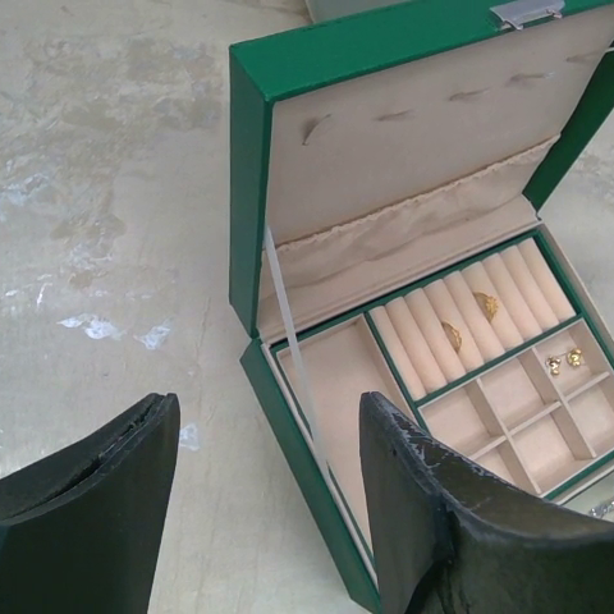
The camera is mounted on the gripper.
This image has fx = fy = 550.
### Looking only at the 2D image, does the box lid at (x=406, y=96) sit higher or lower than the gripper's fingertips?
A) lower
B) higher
B

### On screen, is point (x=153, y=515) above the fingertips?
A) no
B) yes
A

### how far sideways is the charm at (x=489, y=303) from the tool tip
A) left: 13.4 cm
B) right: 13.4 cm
B

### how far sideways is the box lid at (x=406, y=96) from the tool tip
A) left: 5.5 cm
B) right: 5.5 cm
B

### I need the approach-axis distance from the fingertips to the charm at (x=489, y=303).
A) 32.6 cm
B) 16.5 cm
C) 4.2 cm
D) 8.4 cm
B

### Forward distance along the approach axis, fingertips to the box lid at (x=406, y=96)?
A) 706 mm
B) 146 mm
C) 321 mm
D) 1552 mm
B

